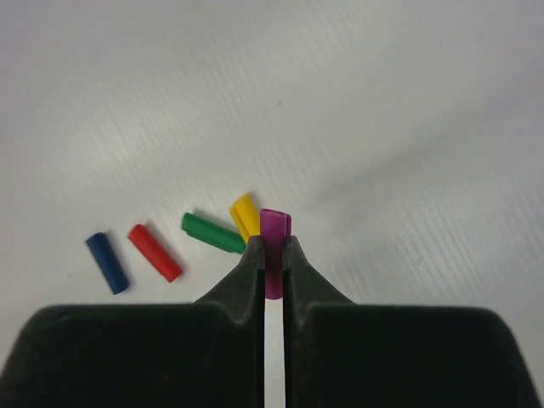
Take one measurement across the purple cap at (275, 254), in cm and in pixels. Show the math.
Real span ≈ 3.6 cm
Endpoints: (275, 211), (275, 298)
Span in pixels = 298 - 211 = 87 px
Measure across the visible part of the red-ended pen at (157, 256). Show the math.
Real span ≈ 4.2 cm
Endpoints: (132, 228), (176, 277)
Span in pixels = √((176 - 132)² + (277 - 228)²) = 66 px
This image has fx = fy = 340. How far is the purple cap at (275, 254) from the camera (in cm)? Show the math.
Distance = focal length × real span / span in pixels = 340 × 3.6 / 87 = 14.1 cm
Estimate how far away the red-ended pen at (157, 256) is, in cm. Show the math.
Distance = focal length × real span / span in pixels = 340 × 4.2 / 66 = 21.6 cm
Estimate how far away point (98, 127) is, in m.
0.210
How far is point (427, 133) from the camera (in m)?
0.181
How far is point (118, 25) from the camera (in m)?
0.198
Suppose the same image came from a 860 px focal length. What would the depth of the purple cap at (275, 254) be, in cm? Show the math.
Distance = focal length × real span / span in pixels = 860 × 3.6 / 87 = 35.6 cm
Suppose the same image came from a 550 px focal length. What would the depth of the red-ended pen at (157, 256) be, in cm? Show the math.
Distance = focal length × real span / span in pixels = 550 × 4.2 / 66 = 35.0 cm
